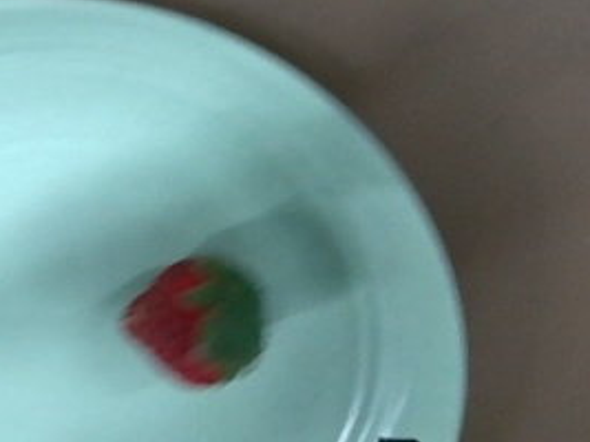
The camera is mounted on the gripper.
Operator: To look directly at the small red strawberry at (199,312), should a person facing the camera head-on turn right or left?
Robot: right
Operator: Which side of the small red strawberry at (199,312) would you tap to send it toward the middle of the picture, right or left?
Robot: left
